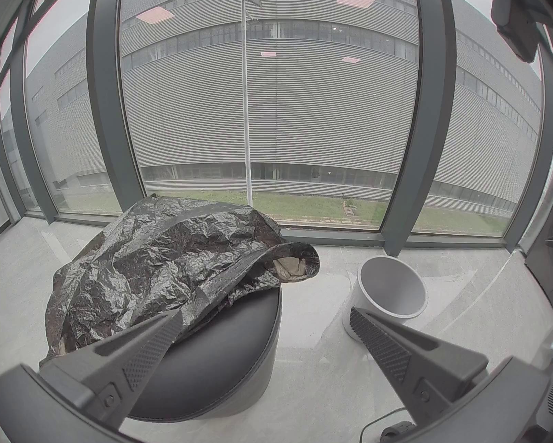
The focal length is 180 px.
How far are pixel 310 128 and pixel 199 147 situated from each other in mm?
520

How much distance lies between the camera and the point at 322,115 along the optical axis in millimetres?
675

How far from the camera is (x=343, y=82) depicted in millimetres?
590

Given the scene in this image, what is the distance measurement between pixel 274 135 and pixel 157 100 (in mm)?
596

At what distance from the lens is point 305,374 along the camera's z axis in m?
0.434

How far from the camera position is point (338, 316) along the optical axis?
1.978ft

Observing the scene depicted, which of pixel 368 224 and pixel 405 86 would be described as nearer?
pixel 405 86

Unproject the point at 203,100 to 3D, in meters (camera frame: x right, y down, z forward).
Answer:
(-0.312, -0.534, 0.649)

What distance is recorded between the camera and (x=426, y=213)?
89.0 centimetres

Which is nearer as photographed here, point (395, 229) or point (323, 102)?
point (323, 102)

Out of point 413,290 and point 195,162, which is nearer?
point 413,290

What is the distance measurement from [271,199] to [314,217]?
0.836ft

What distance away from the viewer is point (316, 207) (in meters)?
0.919

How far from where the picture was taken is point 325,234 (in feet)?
3.080

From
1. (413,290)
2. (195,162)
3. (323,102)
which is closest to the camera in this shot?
(413,290)

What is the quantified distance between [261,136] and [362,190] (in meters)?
0.558

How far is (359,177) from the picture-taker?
815mm

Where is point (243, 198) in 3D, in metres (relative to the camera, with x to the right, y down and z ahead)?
(-0.175, -0.121, 0.916)

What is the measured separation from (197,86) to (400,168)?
102.0 centimetres

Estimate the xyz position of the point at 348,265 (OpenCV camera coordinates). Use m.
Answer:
(0.350, 0.210, 0.823)

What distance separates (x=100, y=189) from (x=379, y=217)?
5.909 feet

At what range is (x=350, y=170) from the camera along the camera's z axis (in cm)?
79.8

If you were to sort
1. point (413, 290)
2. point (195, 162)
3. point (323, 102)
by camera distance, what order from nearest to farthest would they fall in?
point (413, 290)
point (323, 102)
point (195, 162)
